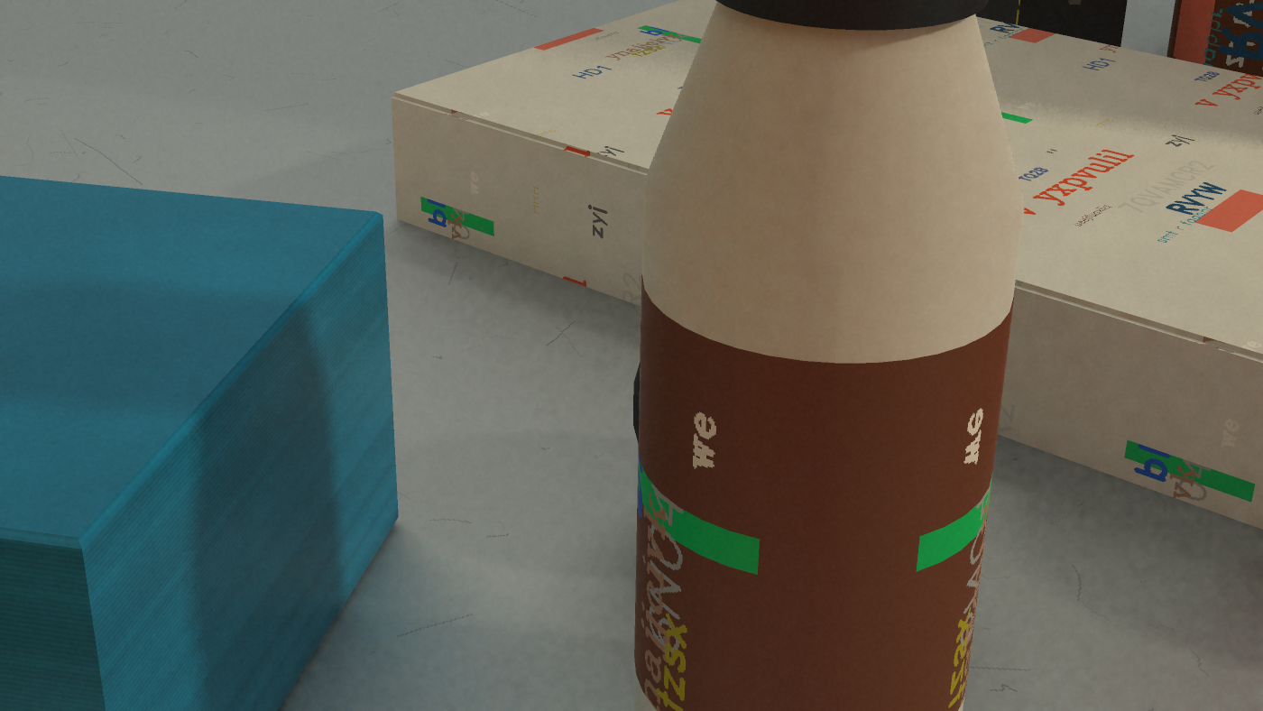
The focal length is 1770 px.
<question>The point at (163, 583) — depth? (Unit: centimetres)</question>
<answer>20.1</answer>
<question>Out of the point at (562, 270) and the point at (212, 482), which is closer in?</question>
<answer>point at (212, 482)</answer>
<question>is the point at (338, 290) closer than 10 cm to the camera</question>
<answer>no</answer>
<question>Looking at this photo, what's the depth of the point at (391, 149)? (Unit: centimetres)</question>
<answer>44.2</answer>
<question>For the log: distance between the point at (562, 270) and the point at (163, 583)? (Unit: centimetres)</question>
<answer>18.1</answer>
<question>Can you measure the point at (212, 482) to the point at (1083, 142)? (Unit: centimetres)</question>
<answer>21.9</answer>
<question>how far between the point at (338, 290) and the point at (936, 331)
(Unit: centimetres)</question>
<answer>9.5</answer>
<question>Is the point at (1083, 142) located more distant from the camera compared to the point at (936, 331)?</question>
<answer>yes</answer>
